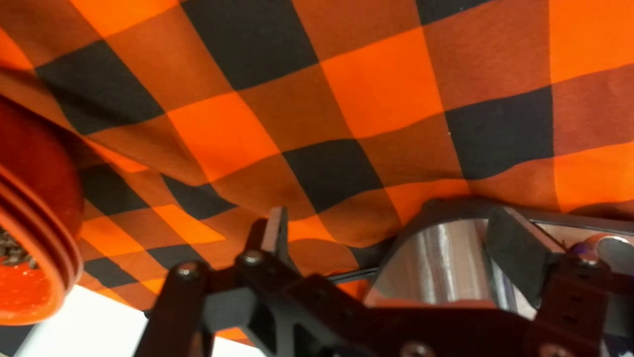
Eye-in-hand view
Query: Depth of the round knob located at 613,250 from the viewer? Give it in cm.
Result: 15.9
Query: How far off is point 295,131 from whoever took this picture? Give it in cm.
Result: 16.6
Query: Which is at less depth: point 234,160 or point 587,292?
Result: point 587,292
